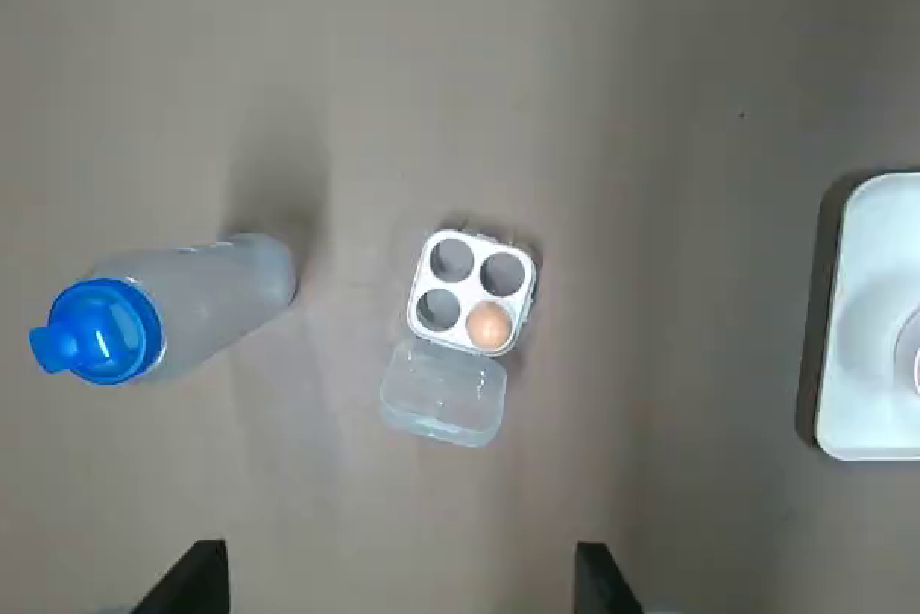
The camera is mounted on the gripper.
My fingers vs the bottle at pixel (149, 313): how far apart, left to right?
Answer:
166 millimetres to the left
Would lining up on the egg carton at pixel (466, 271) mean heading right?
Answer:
yep
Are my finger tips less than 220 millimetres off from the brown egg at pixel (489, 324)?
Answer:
nope
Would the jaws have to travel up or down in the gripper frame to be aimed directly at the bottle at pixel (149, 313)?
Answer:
up
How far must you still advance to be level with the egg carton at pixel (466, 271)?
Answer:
around 394 millimetres
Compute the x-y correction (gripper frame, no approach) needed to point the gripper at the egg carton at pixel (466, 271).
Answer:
29 millimetres to the right; 82 millimetres up
